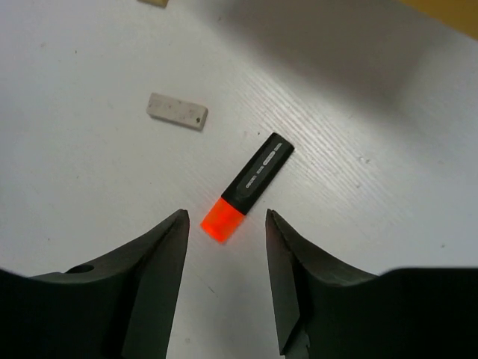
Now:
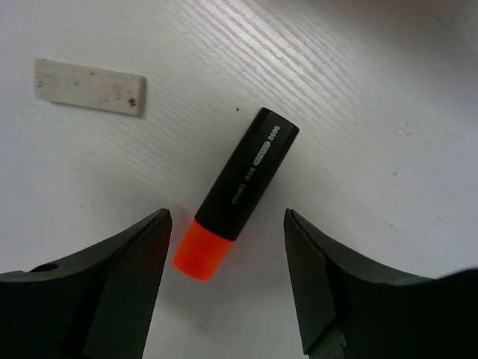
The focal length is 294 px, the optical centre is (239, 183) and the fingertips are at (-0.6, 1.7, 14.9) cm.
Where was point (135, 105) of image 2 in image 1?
[199, 121]
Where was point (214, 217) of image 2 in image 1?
[234, 196]
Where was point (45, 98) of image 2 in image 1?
[150, 113]
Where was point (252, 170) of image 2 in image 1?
[261, 167]
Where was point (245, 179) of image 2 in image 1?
[256, 173]
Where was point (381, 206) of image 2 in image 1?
[348, 208]
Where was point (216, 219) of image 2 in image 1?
[235, 197]
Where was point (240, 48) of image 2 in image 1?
[264, 99]
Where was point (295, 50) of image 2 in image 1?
[297, 103]
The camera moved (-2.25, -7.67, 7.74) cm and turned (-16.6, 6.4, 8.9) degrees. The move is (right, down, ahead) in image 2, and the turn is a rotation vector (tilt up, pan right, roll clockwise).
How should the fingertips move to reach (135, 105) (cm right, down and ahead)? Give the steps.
In image 1: (199, 121)
Lens distortion: small
Corrected for the turn = (199, 121) rotated by (16.6, -6.4, -8.9) degrees = (141, 32)
Shift in y = 32 - 105 = -73 px
Pixels from centre = 32 - 183 = -151 px
Depth = (focal length * move down - pixels from centre * move ahead) / shift = (294 * (-7.67) - (-151) * 7.74) / (-73) = (-2254.98 - (-1168.74)) / (-73) = -1086.24 / (-73) = 14.9 cm
Right of the camera = (x - centre x) * depth / focal length = (135 - 239) * 14.9 / 294 = -5.3 cm
Down from the camera = (y - centre y) * depth / focal length = (105 - 183) * 14.9 / 294 = -4.0 cm
From the fingertips = (right, down, depth) - fingertips = (-5.3, -4.0, 14.9) - (-0.6, 1.7, 14.9) = (-4.7, -5.7, 0.0) cm
Between the fingers? no
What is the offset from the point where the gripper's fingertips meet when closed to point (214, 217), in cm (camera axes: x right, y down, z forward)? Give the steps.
In image 1: (234, 196)
Lens distortion: small
Corrected for the turn = (234, 196) rotated by (16.6, -6.4, -8.9) degrees = (196, 113)
Shift in y = 113 - 217 = -104 px
Pixels from centre = 113 - 183 = -70 px
Depth = (focal length * move down - pixels from centre * move ahead) / shift = (294 * (-7.67) - (-70) * 7.74) / (-104) = (-2254.98 - (-541.8)) / (-104) = -1713.18 / (-104) = 16.5 cm
Right of the camera = (x - centre x) * depth / focal length = (214 - 239) * 16.5 / 294 = -1.4 cm
Down from the camera = (y - centre y) * depth / focal length = (217 - 183) * 16.5 / 294 = 1.9 cm
From the fingertips = (right, down, depth) - fingertips = (-1.4, 1.9, 16.5) - (-0.6, 1.7, 14.9) = (-0.8, 0.2, 1.6) cm
Between the fingers? maybe
